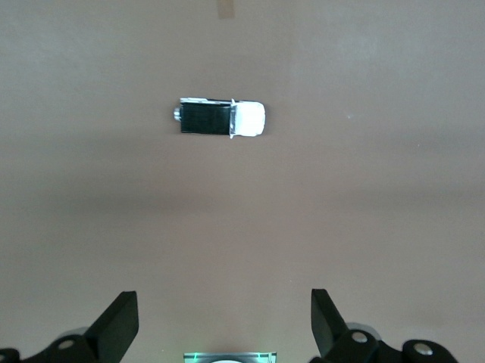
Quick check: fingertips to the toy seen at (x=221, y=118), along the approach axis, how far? About 265 mm, forward only.
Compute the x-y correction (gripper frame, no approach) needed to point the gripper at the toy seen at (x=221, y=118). Move the gripper 23 mm left and 134 mm up.
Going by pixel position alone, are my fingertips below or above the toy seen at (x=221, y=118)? The fingertips appear below the toy seen at (x=221, y=118) in the picture.
